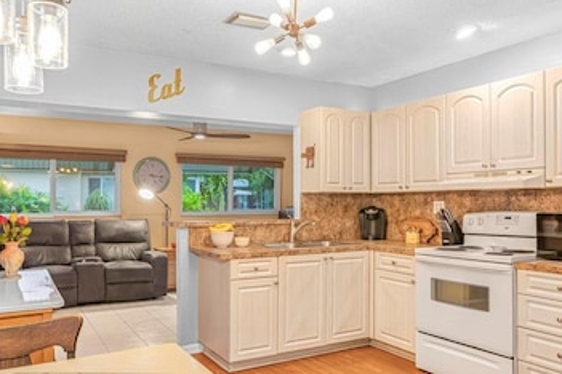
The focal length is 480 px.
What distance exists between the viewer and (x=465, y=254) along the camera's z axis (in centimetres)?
327

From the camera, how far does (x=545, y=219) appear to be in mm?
3301

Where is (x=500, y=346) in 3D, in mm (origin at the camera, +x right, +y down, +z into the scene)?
(1364, 1003, 3059)

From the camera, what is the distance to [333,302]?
3.94 meters

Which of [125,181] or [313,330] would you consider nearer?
[313,330]

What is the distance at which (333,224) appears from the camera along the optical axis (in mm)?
4716

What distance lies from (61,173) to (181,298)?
4.19 m

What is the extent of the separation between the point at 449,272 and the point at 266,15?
2139mm

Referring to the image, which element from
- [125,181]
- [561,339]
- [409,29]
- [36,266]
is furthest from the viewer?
[125,181]

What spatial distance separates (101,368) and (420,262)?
2.67m

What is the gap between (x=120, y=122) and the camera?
23.8 feet

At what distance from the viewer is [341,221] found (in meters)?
4.77

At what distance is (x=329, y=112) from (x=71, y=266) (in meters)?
3.87

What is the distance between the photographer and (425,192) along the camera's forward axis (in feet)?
14.4

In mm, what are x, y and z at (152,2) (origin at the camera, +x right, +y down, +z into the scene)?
(-783, -1117, 2897)

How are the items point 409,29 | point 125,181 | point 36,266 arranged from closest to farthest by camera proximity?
point 409,29
point 36,266
point 125,181

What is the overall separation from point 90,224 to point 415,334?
4.64m

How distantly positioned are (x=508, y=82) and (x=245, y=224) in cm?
232

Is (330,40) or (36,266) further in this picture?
(36,266)

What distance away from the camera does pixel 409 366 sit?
3688mm

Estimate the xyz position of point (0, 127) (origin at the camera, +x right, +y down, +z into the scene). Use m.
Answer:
(-3.99, -0.85, 6.58)

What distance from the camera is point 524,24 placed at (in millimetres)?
3450

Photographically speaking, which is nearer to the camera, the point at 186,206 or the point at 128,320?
the point at 128,320
